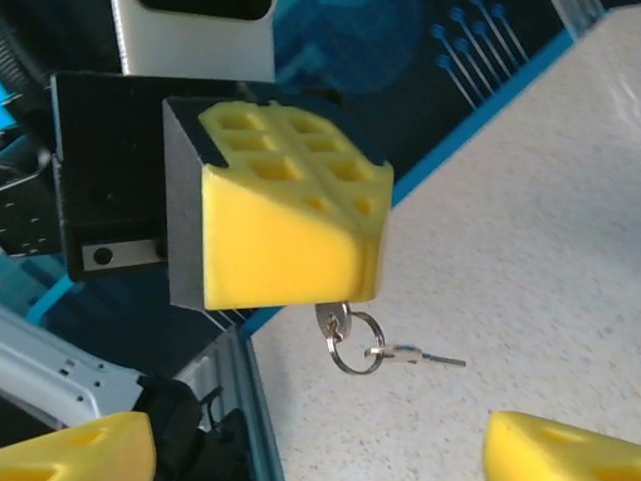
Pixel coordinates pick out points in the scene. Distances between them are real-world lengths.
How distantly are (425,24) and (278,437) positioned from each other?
608mm

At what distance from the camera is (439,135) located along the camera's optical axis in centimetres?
79.7

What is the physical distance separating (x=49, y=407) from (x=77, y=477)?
16.10 inches

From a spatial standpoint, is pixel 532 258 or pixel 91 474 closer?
pixel 91 474

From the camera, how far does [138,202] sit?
0.153 meters

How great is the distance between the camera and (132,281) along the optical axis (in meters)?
0.743

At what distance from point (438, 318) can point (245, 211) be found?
41.8 cm

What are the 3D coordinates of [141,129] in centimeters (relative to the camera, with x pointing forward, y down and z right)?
(14.4, -3.2, -5.3)

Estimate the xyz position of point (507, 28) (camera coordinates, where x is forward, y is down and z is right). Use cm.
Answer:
(76.9, -32.7, 28.8)

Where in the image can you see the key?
(333, 319)

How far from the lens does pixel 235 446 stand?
54.2 centimetres

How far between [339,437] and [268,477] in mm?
88

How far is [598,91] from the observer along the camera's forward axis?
589 mm

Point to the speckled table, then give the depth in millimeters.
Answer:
[610, 199], 454 millimeters

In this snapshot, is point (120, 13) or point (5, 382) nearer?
point (120, 13)

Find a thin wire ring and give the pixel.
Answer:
[348,352]

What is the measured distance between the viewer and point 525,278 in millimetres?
453

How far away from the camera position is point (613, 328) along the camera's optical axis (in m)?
0.359

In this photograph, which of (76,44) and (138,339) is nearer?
(76,44)

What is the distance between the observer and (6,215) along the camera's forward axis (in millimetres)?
246
